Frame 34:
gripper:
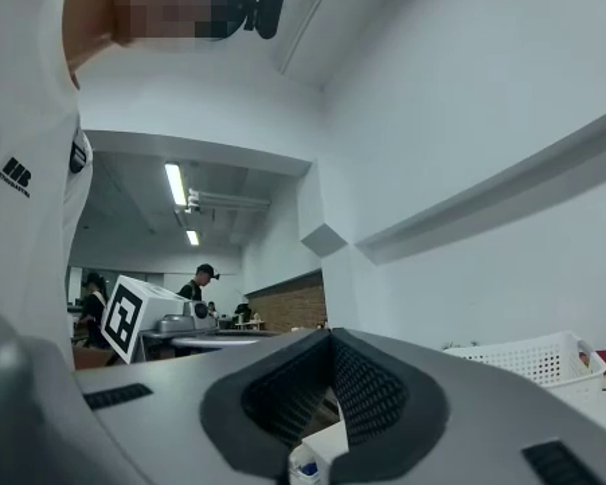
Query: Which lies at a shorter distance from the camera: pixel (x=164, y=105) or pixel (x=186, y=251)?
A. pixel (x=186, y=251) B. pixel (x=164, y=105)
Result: B
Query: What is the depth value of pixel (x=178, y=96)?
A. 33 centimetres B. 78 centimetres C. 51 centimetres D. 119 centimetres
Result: D
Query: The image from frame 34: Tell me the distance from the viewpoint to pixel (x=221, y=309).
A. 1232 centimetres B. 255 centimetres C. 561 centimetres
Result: C
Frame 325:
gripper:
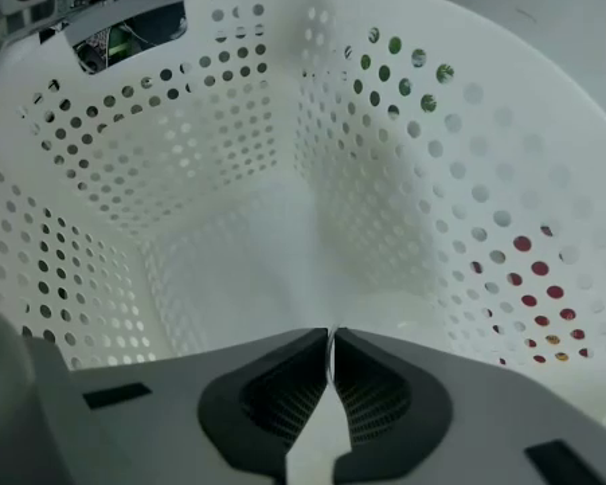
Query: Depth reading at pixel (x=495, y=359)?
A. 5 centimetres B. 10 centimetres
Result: B
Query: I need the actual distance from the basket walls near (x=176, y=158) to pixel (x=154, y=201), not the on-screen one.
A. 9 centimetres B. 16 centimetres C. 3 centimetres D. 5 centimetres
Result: D
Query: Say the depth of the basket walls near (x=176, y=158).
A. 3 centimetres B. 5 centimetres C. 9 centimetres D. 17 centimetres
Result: D
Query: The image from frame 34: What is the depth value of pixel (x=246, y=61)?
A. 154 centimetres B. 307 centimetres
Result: A
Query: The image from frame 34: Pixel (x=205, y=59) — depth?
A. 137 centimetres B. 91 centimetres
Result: A
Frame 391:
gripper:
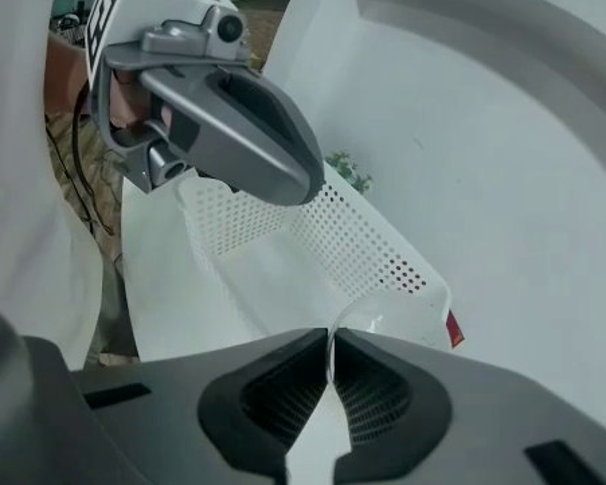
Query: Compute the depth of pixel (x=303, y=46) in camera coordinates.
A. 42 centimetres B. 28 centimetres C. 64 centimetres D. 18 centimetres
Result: C
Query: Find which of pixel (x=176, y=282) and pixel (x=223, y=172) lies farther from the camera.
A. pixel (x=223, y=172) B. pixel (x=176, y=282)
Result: B
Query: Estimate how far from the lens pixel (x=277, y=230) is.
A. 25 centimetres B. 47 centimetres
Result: B
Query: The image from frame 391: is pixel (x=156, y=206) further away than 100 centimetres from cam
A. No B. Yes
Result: A
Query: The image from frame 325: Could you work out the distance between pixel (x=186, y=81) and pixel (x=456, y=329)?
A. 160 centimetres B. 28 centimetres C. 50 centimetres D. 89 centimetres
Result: B
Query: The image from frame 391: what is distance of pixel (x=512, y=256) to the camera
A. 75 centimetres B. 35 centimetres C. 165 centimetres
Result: B
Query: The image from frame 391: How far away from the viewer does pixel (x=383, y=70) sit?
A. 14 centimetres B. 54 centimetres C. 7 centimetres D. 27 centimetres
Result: B
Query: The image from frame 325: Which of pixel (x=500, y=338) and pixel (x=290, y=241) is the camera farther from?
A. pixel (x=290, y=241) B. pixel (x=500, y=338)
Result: A
